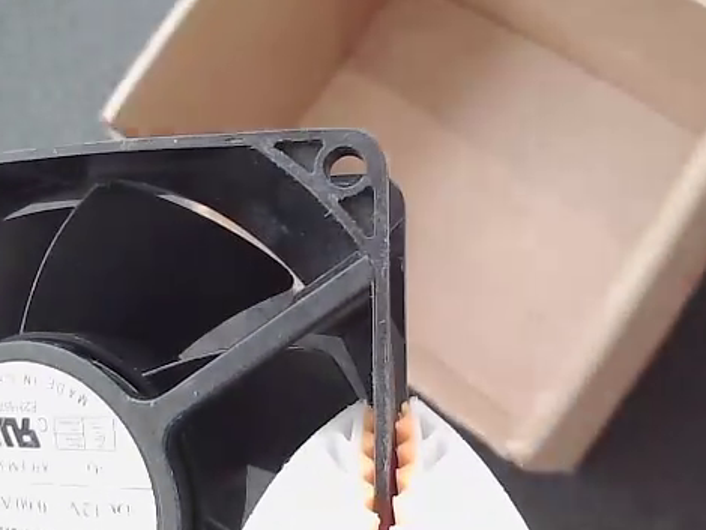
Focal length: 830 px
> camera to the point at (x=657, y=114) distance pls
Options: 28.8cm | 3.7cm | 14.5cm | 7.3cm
28.8cm
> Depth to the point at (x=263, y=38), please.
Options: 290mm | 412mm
290mm
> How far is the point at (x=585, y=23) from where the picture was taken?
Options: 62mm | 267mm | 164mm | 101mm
267mm
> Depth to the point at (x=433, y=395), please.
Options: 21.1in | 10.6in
10.6in
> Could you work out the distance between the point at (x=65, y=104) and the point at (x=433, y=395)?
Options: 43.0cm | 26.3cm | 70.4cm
26.3cm
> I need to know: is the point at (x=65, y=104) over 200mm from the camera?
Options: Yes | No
Yes
